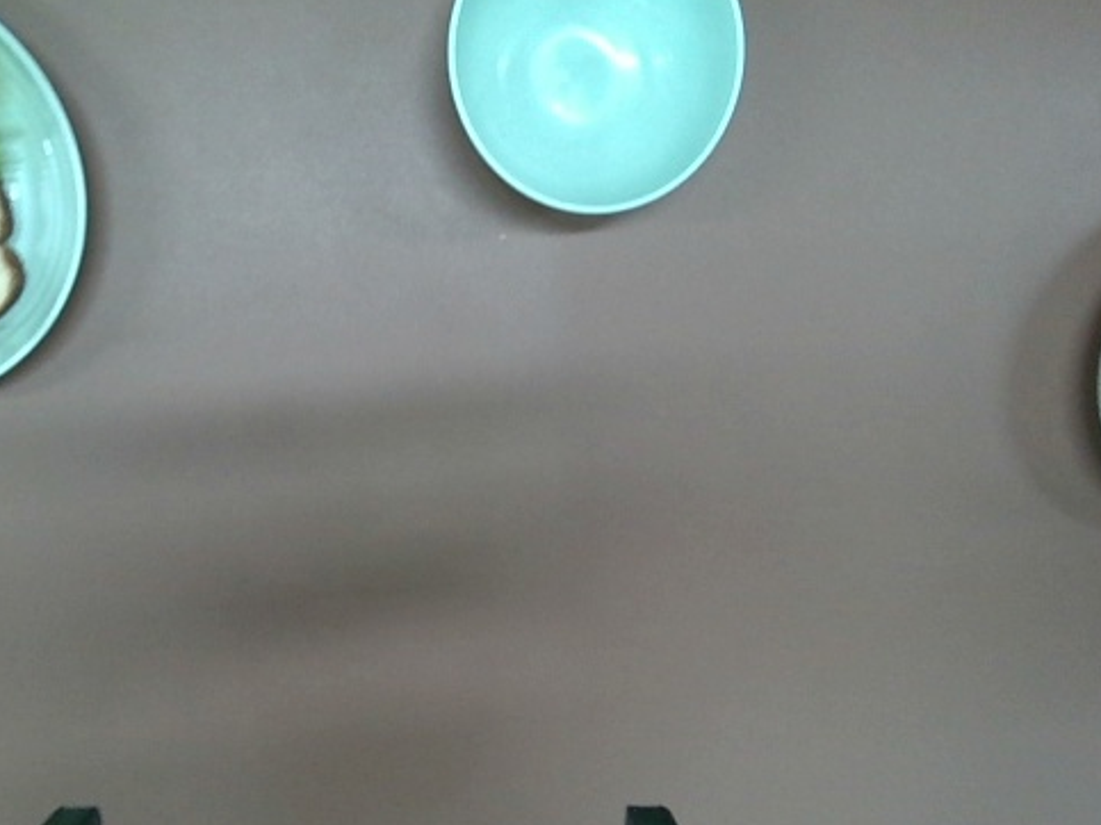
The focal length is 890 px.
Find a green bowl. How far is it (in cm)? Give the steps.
Position in the image: (593, 44)
Edges: (450, 75), (741, 75)
Span in pixels = 741 - 450 = 291 px
Actual span ≈ 13.4 cm
Depth = focal length · actual span / span in pixels = 890 · 13.4 / 291 = 41.0 cm
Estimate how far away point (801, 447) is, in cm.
49.7
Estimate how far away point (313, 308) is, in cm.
45.6
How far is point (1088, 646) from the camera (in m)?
0.54
